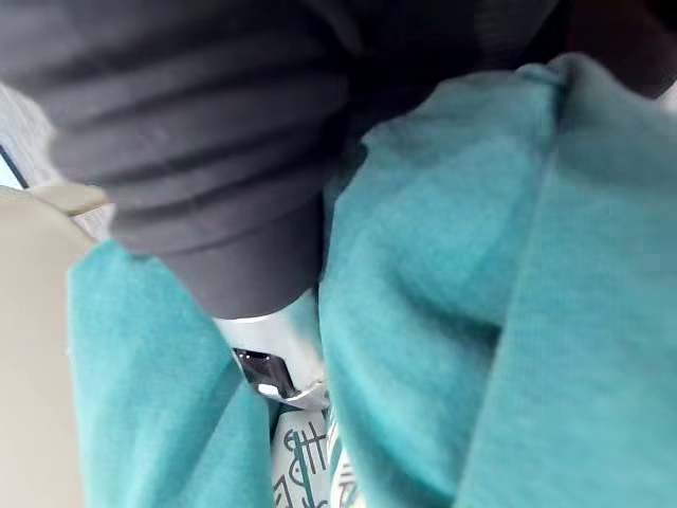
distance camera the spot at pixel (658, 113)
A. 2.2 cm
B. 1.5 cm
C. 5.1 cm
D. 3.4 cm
C. 5.1 cm
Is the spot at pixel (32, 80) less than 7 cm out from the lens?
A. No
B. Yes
B. Yes
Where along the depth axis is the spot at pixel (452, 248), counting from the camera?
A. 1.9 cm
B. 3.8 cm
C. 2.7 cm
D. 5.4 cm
D. 5.4 cm
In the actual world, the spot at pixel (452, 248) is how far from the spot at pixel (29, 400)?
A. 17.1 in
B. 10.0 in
B. 10.0 in
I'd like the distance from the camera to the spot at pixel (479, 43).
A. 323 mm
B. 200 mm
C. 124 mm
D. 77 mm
D. 77 mm
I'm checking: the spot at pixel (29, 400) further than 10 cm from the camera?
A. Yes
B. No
A. Yes
